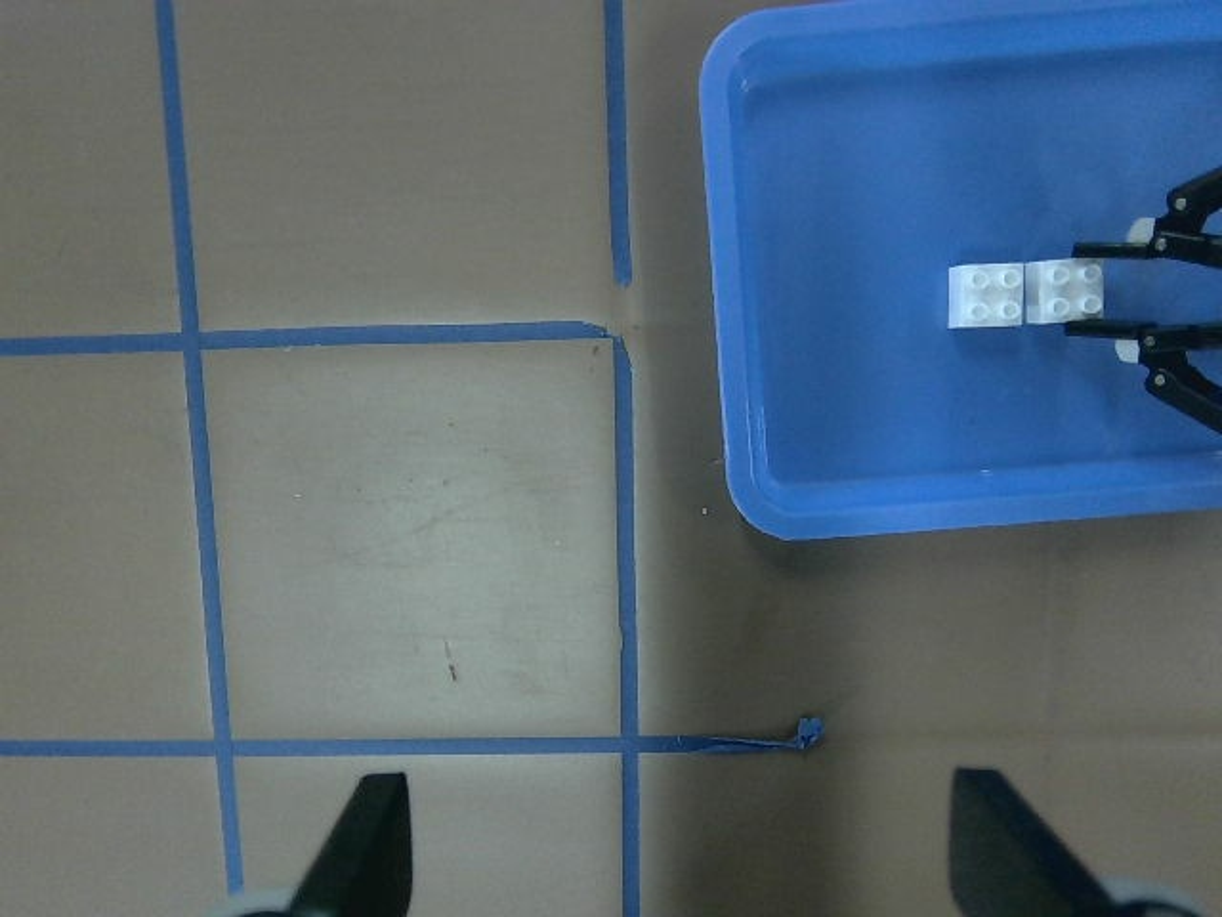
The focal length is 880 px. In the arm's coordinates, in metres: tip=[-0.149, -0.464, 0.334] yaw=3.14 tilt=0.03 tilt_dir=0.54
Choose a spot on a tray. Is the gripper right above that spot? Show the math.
Tray: at (915, 516)
Spot straight below the gripper: (655, 489)
Error right in the picture ≈ 0.137 m
Error up in the picture ≈ -0.011 m
Picture right, in the arm's axes = (cos(yaw), sin(yaw)) = (cos(3.14), sin(3.14)) = (-1.000, 0.002)
Picture up, in the arm's axes = (-sin(yaw), cos(yaw)) = (-0.002, -1.000)
Move = error right × picture right + error up × picture up = 0.137 × (-1.000, 0.002) + (-0.011) × (-0.002, -1.000) = (-0.137, 0.011) m
New position = tip + move = (-0.149, -0.464) + (-0.137, 0.011) = (-0.286, -0.453) m
Length of the move = √((-0.137)² + 0.011²) = 0.137 m
Lined up (within 0.02 m)? 0.137 ≥ 0.02, so no
